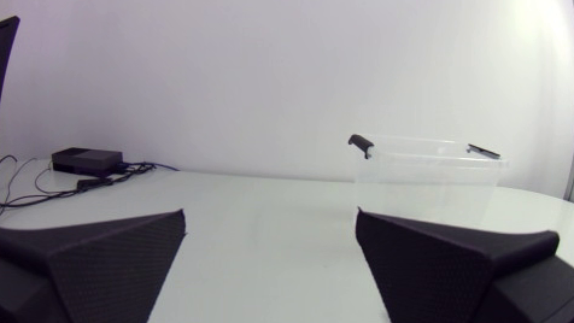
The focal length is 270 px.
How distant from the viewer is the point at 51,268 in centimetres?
3.5

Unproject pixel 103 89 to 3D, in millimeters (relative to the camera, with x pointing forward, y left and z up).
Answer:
(739, 610, 234)

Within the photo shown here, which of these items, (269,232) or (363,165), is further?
(269,232)

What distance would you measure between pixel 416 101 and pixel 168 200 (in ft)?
2.48

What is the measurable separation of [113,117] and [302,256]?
2.447 ft

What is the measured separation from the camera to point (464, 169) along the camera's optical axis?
1.224ft

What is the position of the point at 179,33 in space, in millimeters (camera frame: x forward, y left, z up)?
(701, 317, 380)

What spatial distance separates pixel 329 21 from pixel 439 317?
0.79 metres

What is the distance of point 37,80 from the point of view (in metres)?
0.71

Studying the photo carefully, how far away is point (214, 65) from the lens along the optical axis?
0.73 m

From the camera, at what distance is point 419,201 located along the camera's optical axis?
397 millimetres

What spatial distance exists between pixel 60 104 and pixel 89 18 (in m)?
0.34

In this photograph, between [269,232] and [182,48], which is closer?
[269,232]

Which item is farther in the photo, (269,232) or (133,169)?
(133,169)

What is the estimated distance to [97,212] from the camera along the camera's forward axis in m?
0.47

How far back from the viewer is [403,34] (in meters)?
0.71

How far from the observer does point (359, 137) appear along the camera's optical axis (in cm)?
46.5
